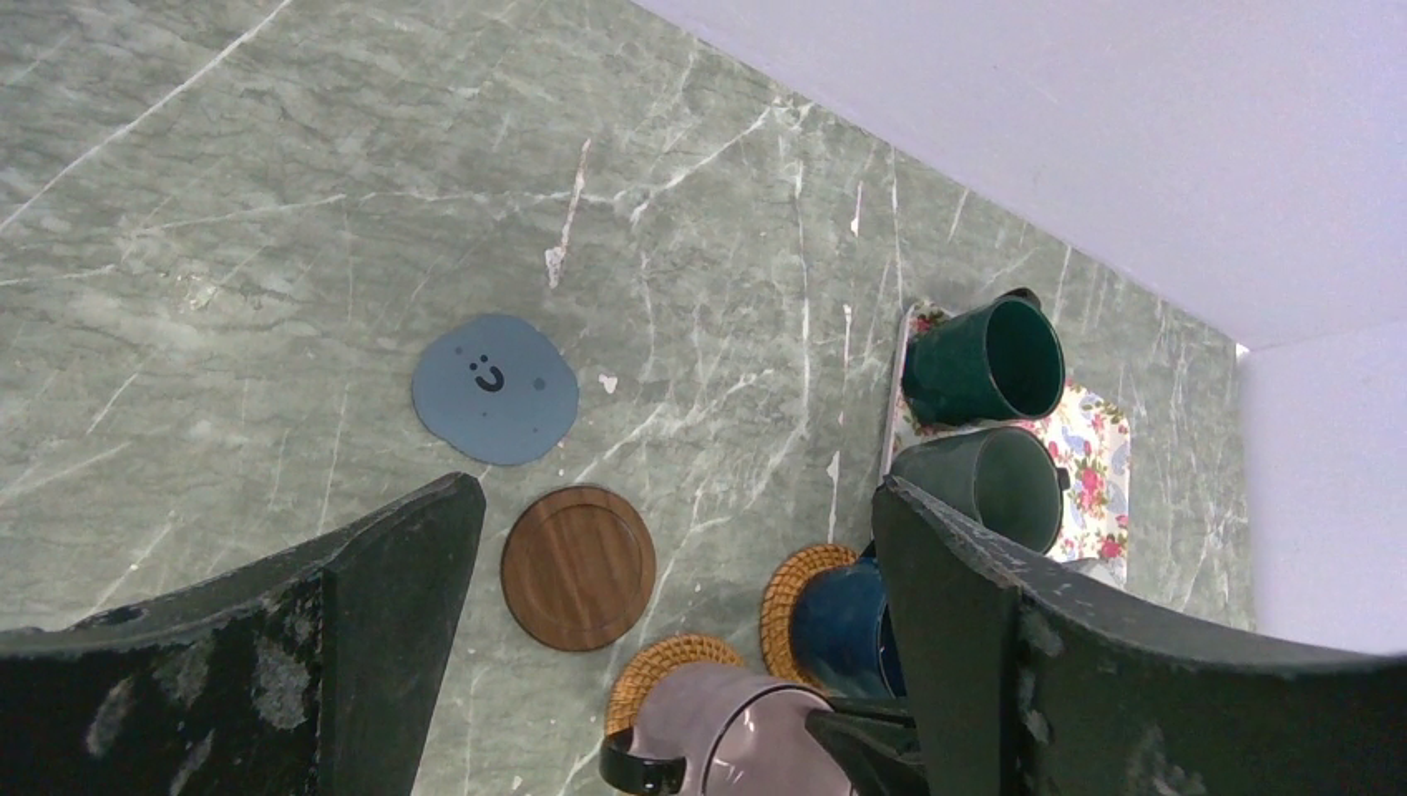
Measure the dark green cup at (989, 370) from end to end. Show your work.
Actual size ~ 11.5 cm
Opposite edges: (911, 405), (1058, 340)
Size in pixels = sqrt((1058 - 911)**2 + (405 - 340)**2) = 161 px
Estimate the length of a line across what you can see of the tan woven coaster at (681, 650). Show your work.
Actual size ~ 7.5 cm
Opposite edges: (609, 702), (722, 642)
Size in pixels = sqrt((722 - 609)**2 + (702 - 642)**2) = 128 px
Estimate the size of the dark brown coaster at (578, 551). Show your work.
Actual size ~ 8.9 cm
Opposite edges: (578, 486), (578, 650)
Size in pixels = 650 - 486 = 164 px
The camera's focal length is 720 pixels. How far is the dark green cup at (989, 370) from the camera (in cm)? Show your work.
Distance = focal length * actual size / size in pixels = 720 * 11.5 / 161 = 51.4 cm
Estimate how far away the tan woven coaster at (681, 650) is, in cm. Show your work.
Distance = focal length * actual size / size in pixels = 720 * 7.5 / 128 = 42.2 cm
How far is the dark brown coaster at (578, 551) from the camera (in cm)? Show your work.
Distance = focal length * actual size / size in pixels = 720 * 8.9 / 164 = 39.1 cm
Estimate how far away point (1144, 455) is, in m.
0.716
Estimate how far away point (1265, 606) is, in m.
0.813
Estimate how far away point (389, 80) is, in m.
0.398
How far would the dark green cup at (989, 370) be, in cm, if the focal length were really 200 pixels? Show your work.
Distance = focal length * actual size / size in pixels = 200 * 11.5 / 161 = 14.3 cm
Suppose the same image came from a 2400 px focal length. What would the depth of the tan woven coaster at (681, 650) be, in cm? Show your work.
Distance = focal length * actual size / size in pixels = 2400 * 7.5 / 128 = 140.6 cm
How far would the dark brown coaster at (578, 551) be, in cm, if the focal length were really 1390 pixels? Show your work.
Distance = focal length * actual size / size in pixels = 1390 * 8.9 / 164 = 75.4 cm
